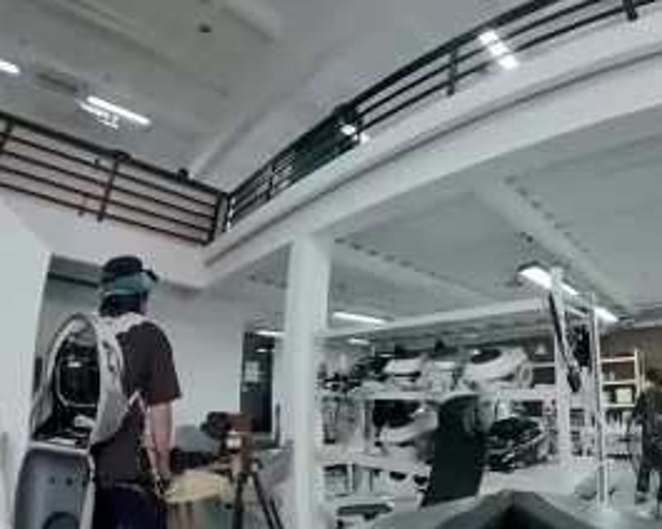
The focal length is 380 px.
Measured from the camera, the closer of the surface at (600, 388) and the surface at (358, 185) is the surface at (600, 388).
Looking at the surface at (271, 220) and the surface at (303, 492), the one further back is the surface at (271, 220).
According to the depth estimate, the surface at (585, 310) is 1.75 m from the camera.
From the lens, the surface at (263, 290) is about 5.80 m away.
